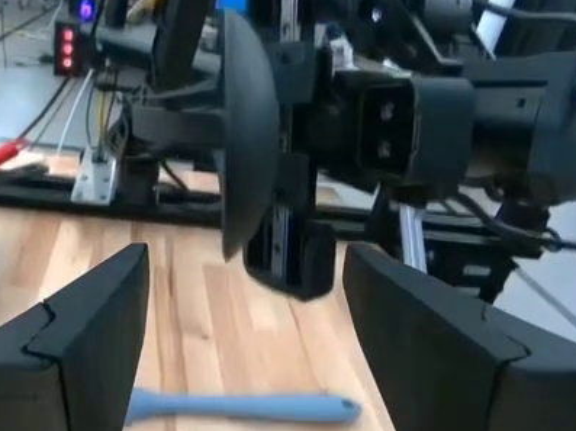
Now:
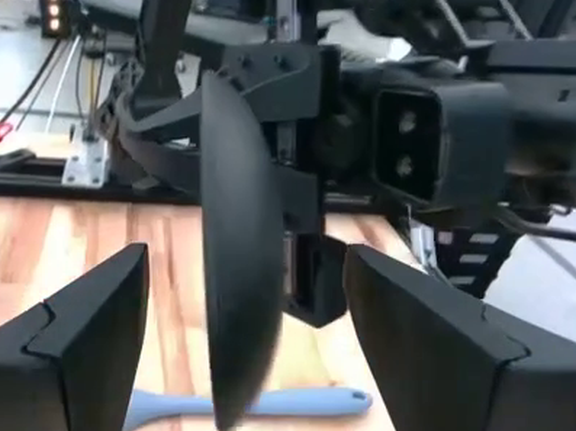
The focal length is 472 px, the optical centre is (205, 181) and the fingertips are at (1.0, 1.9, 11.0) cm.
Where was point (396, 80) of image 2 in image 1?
[379, 76]
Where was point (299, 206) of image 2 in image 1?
[291, 182]
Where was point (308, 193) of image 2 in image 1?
[300, 170]
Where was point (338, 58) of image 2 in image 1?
[331, 57]
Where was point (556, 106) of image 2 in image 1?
[514, 111]
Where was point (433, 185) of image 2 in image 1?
[407, 159]
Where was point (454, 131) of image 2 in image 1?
[424, 110]
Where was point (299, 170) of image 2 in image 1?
[293, 151]
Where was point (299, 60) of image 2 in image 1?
[297, 54]
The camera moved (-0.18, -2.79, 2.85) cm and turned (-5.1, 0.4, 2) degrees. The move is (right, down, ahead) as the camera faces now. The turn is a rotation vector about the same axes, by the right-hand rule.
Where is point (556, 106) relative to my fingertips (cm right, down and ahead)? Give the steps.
Match in image 1: (514, 111)
Lens distortion: small
With the camera's turn undone = (514, 111) rotated by (5.1, -0.4, -2) degrees = (512, 57)
Parallax in y = 57 - 106 = -49 px
Pixels from centre = 57 - 181 = -124 px
Depth = (focal length * move down - pixels from centre * move ahead) / parallax = (472 * (-2.79) - (-124) * 2.85) / (-49) = (-1316.88 - (-353.4)) / (-49) = -963.48 / (-49) = 19.7 cm
Right of the camera ~ 14.9 cm
Down from the camera ~ -3.2 cm
From the fingertips = (right, down, depth) - fingertips = (14.9, -3.2, 19.7) - (1.0, 1.9, 11.0) = (13.9, -5.1, 8.7) cm
Between the fingers? no
